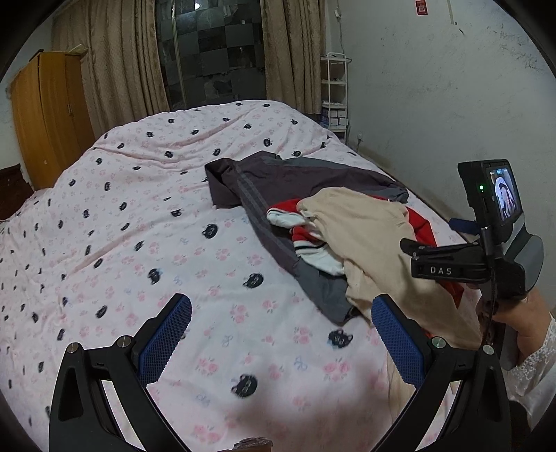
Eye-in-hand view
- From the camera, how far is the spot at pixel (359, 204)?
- 31.8cm
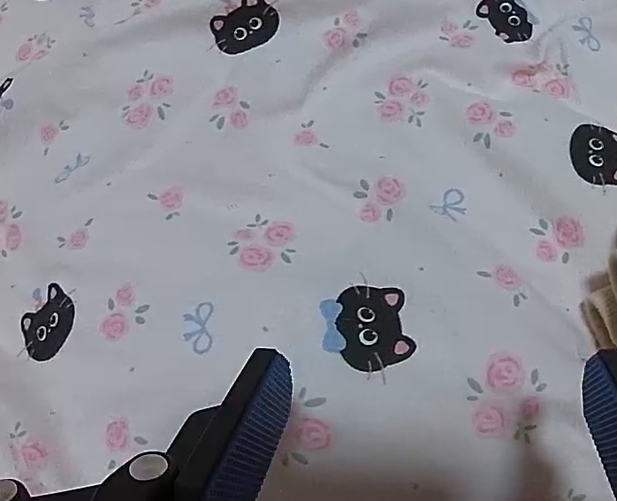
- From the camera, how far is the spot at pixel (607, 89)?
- 22.0cm
